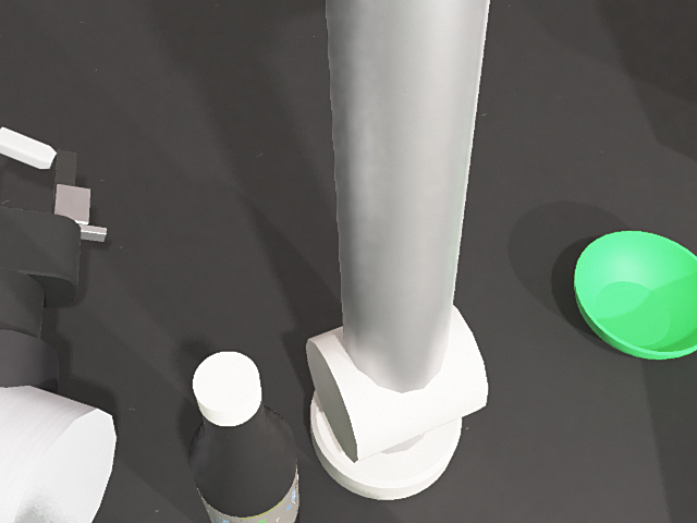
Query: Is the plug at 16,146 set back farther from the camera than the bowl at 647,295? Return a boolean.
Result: false
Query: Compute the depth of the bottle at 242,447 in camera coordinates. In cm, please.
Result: 36.4
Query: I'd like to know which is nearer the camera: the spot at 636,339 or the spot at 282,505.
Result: spot at 282,505
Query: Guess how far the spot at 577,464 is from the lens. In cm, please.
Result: 55.8
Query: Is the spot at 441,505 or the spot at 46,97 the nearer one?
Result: spot at 441,505
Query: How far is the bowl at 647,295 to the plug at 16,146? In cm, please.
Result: 52.9
